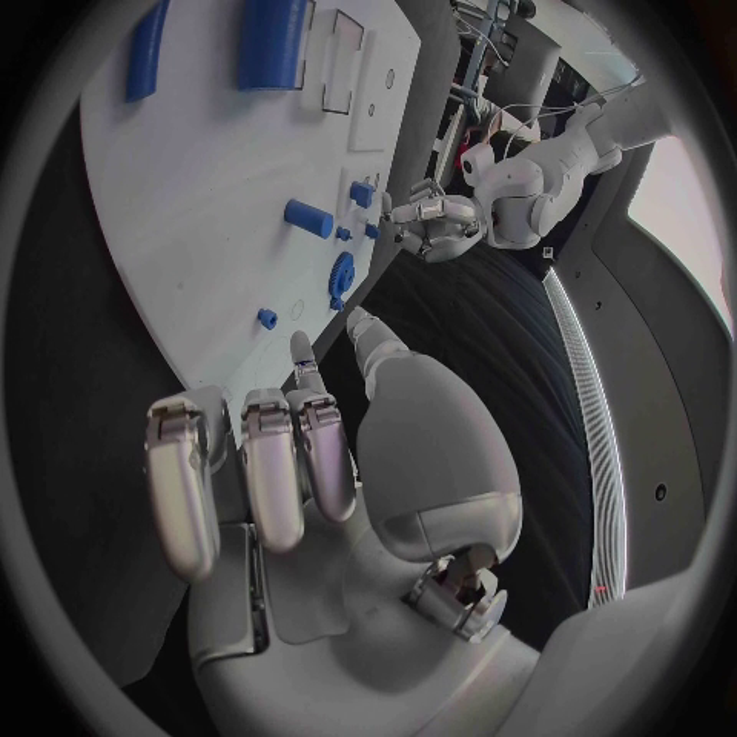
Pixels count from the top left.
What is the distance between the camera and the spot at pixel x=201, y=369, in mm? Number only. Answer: 123
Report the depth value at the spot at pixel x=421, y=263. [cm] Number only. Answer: 130.7
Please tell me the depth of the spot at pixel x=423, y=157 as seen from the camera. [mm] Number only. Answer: 453
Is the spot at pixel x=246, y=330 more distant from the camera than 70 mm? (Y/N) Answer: Y
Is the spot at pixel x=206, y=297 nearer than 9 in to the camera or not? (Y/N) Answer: Y
